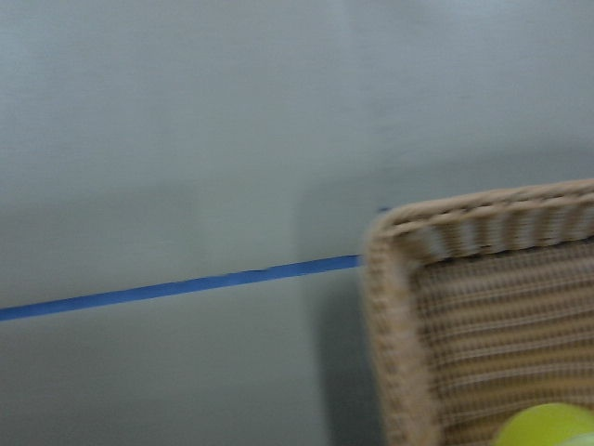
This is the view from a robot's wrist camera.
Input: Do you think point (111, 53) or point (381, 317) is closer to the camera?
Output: point (381, 317)
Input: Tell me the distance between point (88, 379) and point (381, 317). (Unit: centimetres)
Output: 24
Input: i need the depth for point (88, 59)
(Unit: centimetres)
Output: 35
